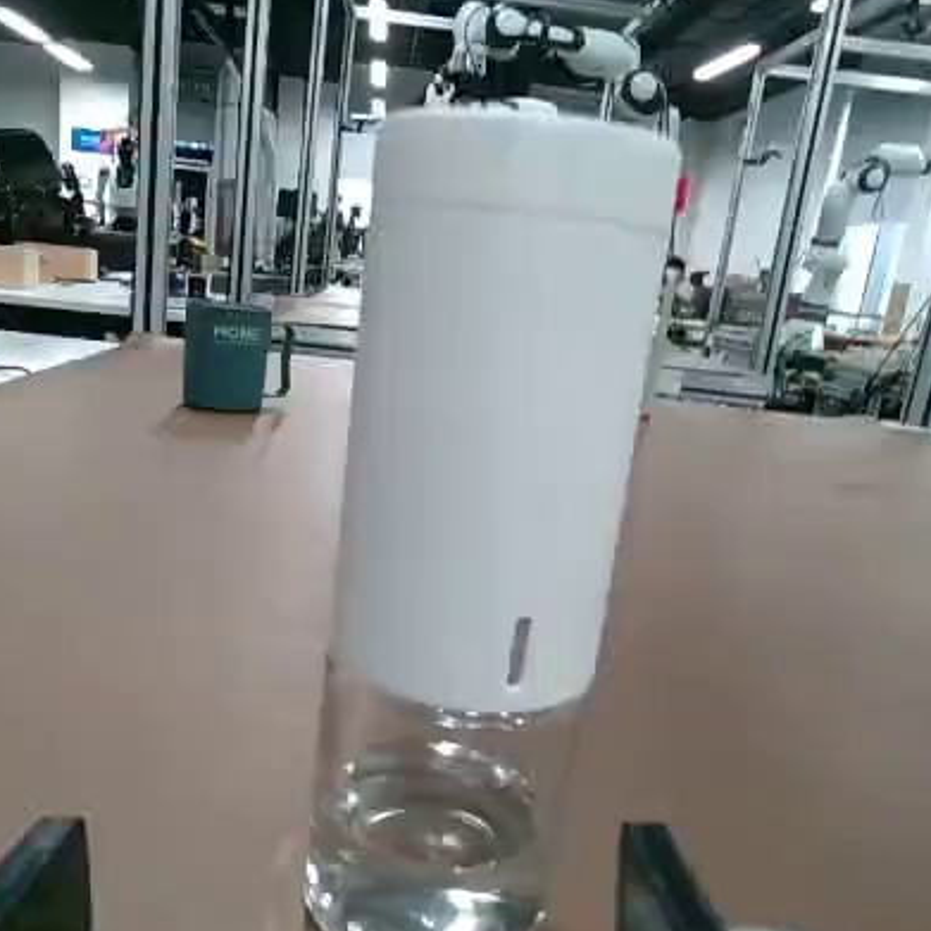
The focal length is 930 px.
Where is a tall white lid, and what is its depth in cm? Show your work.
Pixel: (501, 401)
Opposite edges: (460, 708), (532, 114)
Span in the image = √((532 − 460)² + (708 − 114)²) = 598 px
Physical span ≈ 11.3 cm
Depth = focal length × physical span / span in the image = 930 × 11.3 / 598 = 17.6 cm
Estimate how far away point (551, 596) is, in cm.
18.8
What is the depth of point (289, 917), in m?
0.225
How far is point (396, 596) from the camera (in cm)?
18.8
